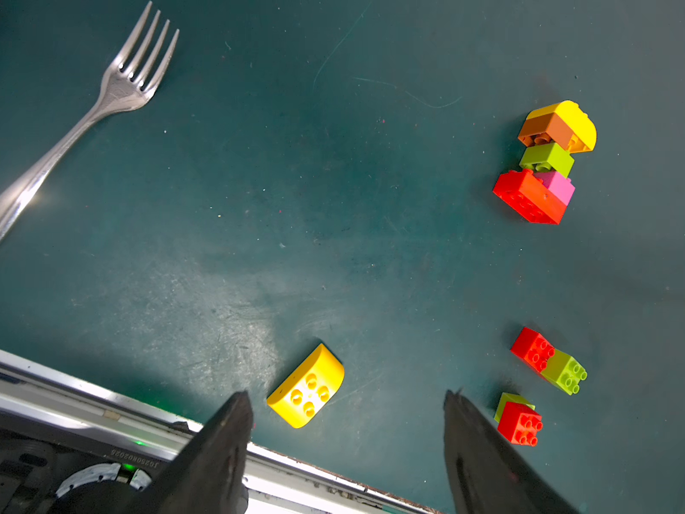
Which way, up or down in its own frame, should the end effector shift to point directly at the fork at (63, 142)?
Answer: Up.
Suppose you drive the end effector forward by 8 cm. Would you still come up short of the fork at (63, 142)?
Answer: Yes.
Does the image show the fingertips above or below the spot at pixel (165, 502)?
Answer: Above.
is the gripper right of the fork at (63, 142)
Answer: Yes.
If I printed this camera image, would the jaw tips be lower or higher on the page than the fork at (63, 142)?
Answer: Lower.
